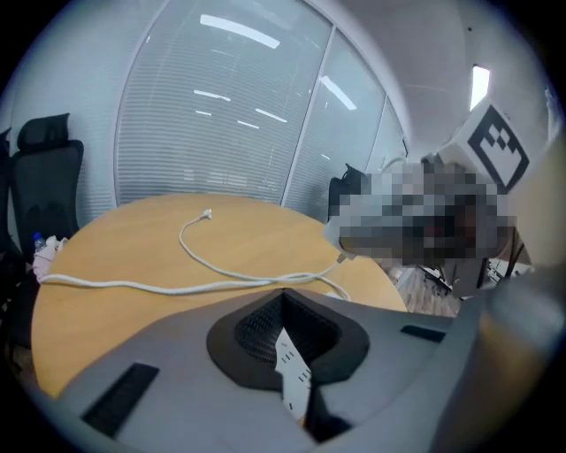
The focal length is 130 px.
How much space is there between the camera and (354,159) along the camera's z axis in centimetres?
122.3

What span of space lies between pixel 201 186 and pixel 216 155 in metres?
0.19

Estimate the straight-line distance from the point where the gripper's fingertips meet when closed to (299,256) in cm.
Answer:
25.7

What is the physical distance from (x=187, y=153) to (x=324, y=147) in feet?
3.13

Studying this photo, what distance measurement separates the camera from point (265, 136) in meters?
0.71

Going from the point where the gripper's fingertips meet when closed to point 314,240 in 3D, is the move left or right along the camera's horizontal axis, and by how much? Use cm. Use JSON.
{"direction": "right", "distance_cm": 11.2}

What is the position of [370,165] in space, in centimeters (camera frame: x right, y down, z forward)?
(111.2, -73.8, 143.8)

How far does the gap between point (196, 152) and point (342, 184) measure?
1.03 meters

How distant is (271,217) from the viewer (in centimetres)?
60.1

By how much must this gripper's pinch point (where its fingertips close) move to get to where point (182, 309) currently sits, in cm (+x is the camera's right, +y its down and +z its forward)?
(-15.0, 6.8, 3.4)

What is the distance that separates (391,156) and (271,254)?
2.55 metres

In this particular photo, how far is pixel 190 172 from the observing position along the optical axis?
0.60 metres

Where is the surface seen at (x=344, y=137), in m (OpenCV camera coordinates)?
(0.559, -0.781, 1.018)

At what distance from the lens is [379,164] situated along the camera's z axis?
1560mm

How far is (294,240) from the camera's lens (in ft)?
1.47

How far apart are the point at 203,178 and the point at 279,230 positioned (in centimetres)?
53.4

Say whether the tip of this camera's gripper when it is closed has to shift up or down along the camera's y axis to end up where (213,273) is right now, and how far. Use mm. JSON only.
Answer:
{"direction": "down", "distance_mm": 39}

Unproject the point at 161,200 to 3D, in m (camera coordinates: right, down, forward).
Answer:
(-0.520, -0.101, 0.452)

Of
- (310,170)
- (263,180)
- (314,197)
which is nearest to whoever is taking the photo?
(263,180)

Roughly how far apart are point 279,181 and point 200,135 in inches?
22.09

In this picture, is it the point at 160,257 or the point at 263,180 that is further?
the point at 263,180

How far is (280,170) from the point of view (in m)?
0.88

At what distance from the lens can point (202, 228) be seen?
0.35 metres

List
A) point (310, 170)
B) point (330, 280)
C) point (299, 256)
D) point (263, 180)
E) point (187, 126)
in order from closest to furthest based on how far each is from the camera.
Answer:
point (330, 280)
point (299, 256)
point (187, 126)
point (263, 180)
point (310, 170)

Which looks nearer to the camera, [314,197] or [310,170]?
[310,170]

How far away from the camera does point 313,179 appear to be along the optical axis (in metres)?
1.06

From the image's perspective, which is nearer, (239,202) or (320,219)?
(239,202)
